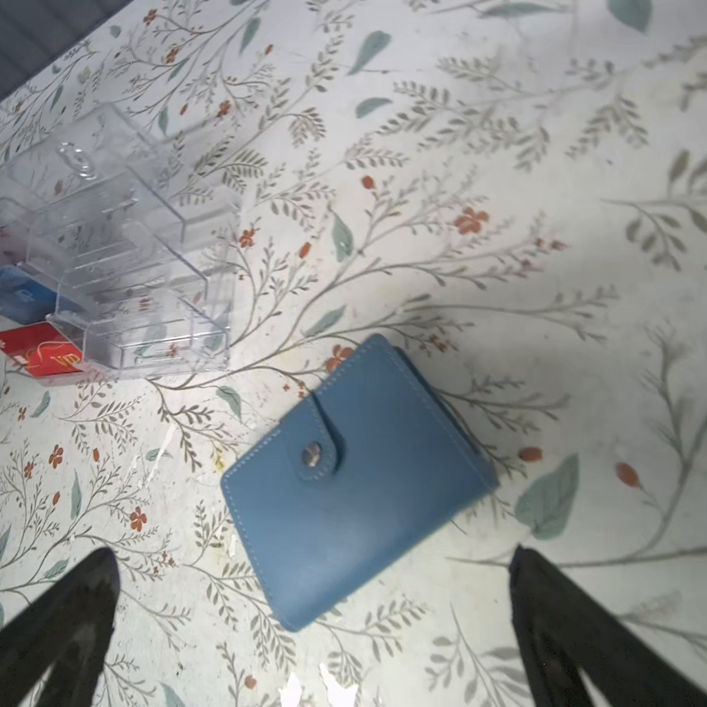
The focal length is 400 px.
### To push the blue VIP card @ (x=4, y=290) away from the gripper, which side of it should your hand go on, right or left, as seen from the camera?
Right

### Would taping a card over the left half of the image leave the red card @ (x=36, y=344) mostly uncovered?
No

### Going by the picture, should the red card @ (x=36, y=344) be shifted left or right to make it more off-centre?
Left

